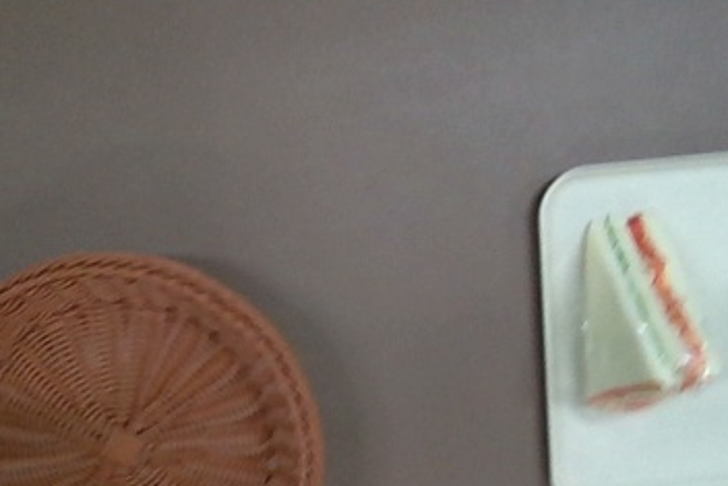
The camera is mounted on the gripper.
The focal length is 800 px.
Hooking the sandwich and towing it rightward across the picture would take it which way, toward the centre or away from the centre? away from the centre
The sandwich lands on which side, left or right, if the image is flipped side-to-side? left
